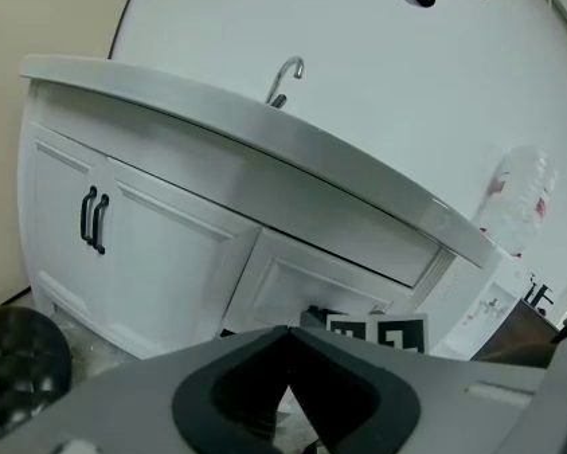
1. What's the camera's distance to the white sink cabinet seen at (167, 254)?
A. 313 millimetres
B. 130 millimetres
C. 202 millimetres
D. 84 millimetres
A.
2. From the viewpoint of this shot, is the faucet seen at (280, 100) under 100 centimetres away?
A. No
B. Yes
B.
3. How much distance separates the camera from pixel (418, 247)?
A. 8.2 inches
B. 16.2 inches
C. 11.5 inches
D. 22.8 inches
C.
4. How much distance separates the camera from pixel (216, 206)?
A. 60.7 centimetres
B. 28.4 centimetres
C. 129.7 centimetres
B.
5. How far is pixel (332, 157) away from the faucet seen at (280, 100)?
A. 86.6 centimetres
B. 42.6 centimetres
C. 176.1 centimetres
B.
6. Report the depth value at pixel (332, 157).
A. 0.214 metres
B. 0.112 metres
A.
